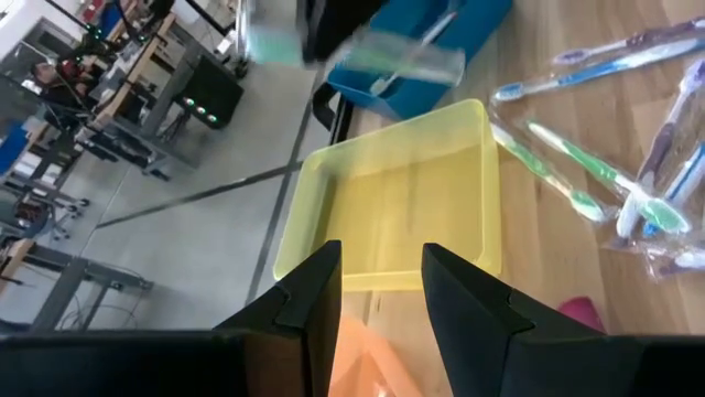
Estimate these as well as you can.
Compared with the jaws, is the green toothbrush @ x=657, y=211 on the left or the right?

The answer is right.

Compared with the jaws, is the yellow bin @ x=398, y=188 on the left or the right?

The answer is right.

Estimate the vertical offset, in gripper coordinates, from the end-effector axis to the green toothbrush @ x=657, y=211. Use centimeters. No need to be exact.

Shift 4 centimeters down.

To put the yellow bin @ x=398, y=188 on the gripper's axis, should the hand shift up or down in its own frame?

You'd move down.

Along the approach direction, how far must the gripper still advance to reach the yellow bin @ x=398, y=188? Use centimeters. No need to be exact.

About 36 centimeters, forward only.

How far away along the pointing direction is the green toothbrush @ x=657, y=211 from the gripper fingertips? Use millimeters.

It's 153 millimeters.

